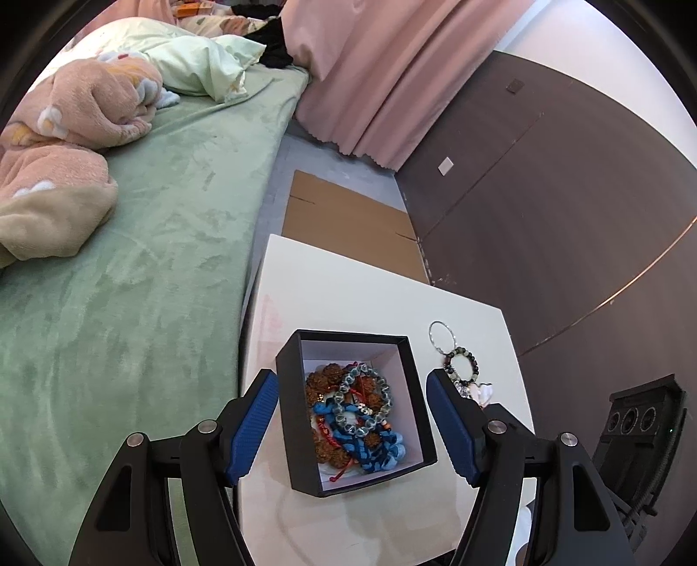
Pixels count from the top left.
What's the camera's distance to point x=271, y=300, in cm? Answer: roughly 25.1 centimeters
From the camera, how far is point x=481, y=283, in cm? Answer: roughly 91.9 centimeters
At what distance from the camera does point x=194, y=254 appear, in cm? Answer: roughly 23.3 centimeters
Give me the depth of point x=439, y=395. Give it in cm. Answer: roughly 9.5 centimeters
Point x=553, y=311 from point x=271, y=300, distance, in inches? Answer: roughly 30.8 inches
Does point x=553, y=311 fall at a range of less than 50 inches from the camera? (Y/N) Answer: Y
